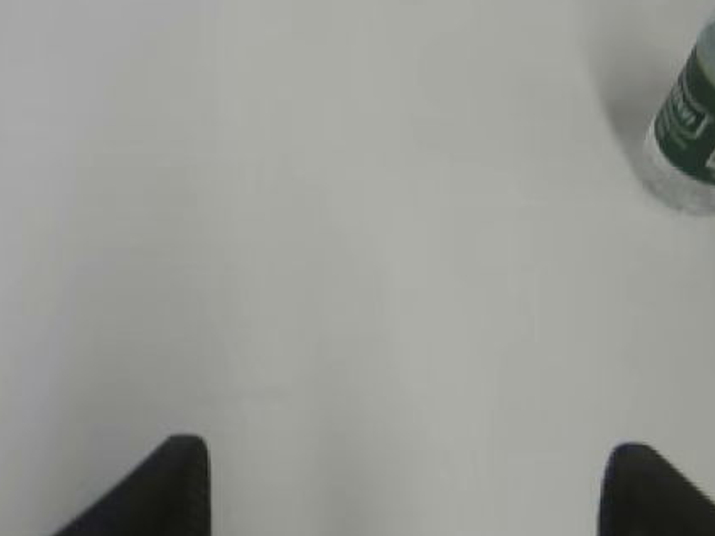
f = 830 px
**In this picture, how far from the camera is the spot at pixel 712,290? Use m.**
About 0.366 metres.

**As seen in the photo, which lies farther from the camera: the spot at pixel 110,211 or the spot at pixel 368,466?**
Looks like the spot at pixel 110,211.

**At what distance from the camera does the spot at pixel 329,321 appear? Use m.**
The spot at pixel 329,321 sits about 0.355 metres away.

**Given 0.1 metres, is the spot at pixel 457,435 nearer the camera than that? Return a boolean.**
false

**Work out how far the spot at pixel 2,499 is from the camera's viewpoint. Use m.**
Estimated at 0.319 metres.

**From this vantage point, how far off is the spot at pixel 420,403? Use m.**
Roughly 0.339 metres from the viewpoint.

